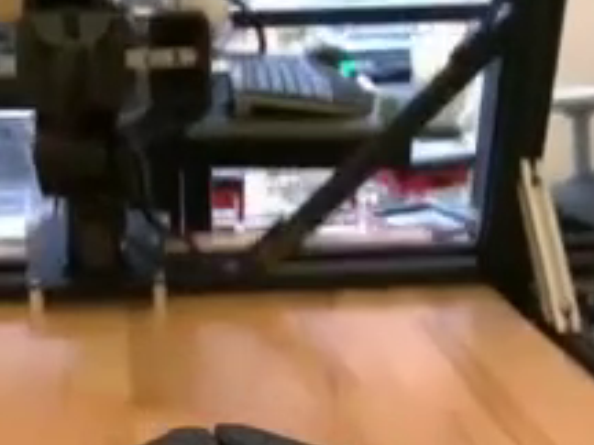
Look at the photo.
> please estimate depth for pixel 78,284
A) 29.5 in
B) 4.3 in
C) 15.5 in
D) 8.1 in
A
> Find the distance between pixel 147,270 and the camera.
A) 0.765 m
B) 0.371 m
A
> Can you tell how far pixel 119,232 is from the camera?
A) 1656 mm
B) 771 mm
B
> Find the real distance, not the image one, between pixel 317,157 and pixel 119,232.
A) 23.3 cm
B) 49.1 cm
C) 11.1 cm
B
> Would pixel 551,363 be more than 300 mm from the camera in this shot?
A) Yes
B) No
A
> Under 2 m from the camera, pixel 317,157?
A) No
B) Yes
B
